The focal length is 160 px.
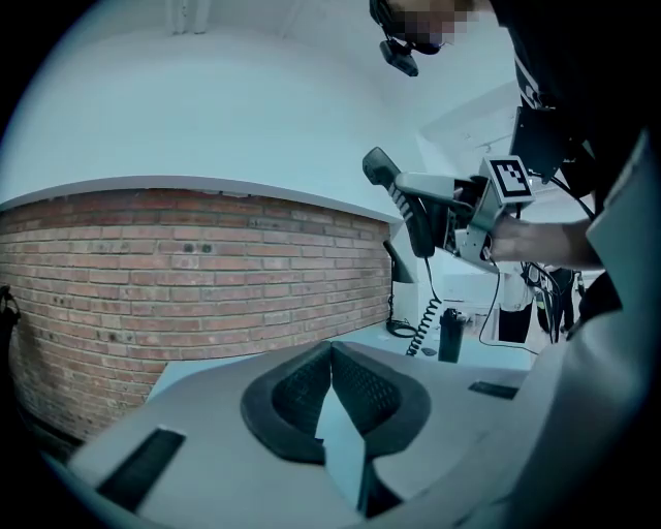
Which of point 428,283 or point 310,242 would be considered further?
point 428,283

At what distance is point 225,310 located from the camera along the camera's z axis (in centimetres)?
52.8

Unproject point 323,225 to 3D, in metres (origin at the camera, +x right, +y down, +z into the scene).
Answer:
(-0.041, -0.195, 0.790)

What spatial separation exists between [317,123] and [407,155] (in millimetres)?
638

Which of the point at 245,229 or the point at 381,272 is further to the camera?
the point at 381,272

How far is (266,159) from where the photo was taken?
514 millimetres

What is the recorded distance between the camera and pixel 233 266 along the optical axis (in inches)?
22.02

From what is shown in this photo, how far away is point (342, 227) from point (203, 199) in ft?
2.219

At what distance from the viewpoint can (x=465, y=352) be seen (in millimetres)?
468

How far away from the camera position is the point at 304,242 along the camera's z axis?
2.385 feet

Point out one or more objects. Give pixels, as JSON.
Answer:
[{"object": "coiled cord", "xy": [423, 329]}]

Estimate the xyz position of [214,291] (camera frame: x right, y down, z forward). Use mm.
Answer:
(-449, 108, 512)

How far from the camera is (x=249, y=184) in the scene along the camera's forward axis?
498 mm

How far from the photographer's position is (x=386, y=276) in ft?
3.379

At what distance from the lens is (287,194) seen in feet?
1.983

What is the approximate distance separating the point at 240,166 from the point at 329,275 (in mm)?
614

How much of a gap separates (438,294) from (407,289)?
12.55 inches
